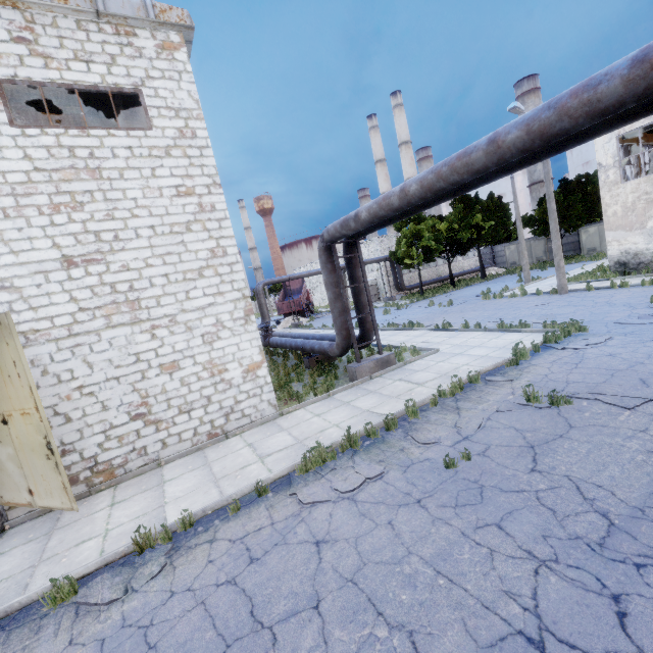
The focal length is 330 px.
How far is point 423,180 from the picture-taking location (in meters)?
6.80

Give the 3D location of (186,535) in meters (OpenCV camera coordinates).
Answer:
(-2.32, 3.44, 5.39)

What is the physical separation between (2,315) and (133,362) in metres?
2.94

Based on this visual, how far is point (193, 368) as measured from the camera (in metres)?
9.02

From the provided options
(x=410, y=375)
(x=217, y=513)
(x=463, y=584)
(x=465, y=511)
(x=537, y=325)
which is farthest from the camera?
(x=537, y=325)

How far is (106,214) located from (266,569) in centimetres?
846

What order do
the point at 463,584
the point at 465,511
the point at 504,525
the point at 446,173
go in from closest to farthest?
the point at 463,584 < the point at 504,525 < the point at 465,511 < the point at 446,173

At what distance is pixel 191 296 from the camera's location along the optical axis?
354 inches

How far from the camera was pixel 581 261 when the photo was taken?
33.6m

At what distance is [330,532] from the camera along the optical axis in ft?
15.5

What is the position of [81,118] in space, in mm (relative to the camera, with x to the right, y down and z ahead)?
(-8684, -7348, 11555)

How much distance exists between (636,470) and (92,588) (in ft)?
25.5

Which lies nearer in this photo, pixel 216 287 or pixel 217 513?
pixel 217 513

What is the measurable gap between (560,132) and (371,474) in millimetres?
6107

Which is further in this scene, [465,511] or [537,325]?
[537,325]

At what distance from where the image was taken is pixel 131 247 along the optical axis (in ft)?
27.3

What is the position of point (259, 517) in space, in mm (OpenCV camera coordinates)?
(-1106, 3165, 5402)

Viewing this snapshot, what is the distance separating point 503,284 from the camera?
30297 mm

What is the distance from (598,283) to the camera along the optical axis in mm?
19703

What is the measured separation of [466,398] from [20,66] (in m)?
12.8

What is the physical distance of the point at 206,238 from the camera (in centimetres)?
919

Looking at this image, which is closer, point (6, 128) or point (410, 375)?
point (6, 128)

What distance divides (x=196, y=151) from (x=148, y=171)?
1433 mm
